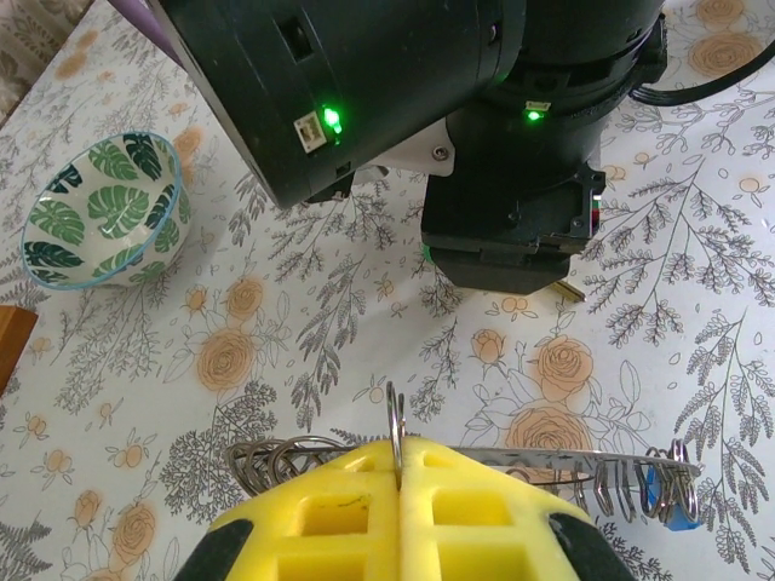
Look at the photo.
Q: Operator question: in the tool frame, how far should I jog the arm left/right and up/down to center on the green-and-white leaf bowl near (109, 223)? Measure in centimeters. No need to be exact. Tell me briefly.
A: Go 22 cm left and 4 cm down.
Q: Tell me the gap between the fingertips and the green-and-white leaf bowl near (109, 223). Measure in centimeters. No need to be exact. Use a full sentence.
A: The Euclidean distance from the gripper fingertips to the green-and-white leaf bowl near (109, 223) is 35 cm.
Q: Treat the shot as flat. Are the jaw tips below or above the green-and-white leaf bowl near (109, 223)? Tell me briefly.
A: In the shot, the jaw tips are below the green-and-white leaf bowl near (109, 223).
